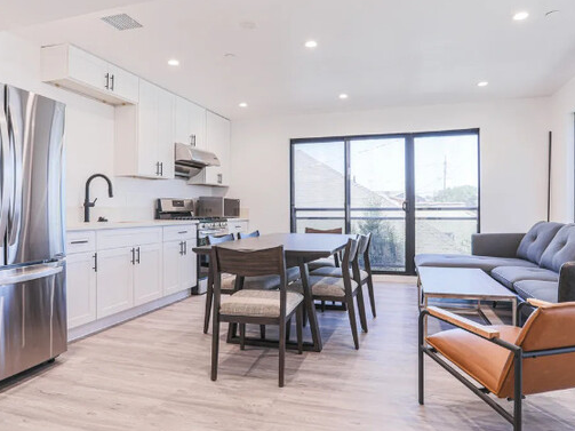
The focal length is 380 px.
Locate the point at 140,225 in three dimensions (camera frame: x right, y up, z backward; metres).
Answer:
(-1.44, -0.10, -3.74)

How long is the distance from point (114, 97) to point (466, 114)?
15.0 ft

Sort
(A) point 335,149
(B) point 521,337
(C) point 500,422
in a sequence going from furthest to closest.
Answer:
1. (A) point 335,149
2. (C) point 500,422
3. (B) point 521,337

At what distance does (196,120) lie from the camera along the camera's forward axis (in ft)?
17.7

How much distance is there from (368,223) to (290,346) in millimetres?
3427

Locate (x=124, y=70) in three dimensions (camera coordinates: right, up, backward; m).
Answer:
(-1.72, 1.52, -4.00)

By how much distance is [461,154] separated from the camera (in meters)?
5.57

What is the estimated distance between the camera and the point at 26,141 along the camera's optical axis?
2.39 meters

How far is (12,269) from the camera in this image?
2.28m

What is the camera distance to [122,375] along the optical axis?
2.45 metres

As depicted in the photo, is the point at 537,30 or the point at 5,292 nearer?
the point at 5,292

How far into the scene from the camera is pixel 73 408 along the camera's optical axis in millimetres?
2038

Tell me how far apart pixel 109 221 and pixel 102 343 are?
1.58 m

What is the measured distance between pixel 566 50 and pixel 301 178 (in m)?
3.66

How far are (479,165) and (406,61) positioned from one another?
2.36 meters

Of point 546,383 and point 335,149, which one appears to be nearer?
point 546,383

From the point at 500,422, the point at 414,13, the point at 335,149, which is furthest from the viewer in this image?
the point at 335,149

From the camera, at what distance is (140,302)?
149 inches

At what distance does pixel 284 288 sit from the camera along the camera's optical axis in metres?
2.28

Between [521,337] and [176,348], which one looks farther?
[176,348]

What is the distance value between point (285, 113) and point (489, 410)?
4939mm

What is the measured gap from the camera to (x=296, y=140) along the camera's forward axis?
243 inches

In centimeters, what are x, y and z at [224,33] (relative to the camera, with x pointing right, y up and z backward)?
(-52, 151, -318)
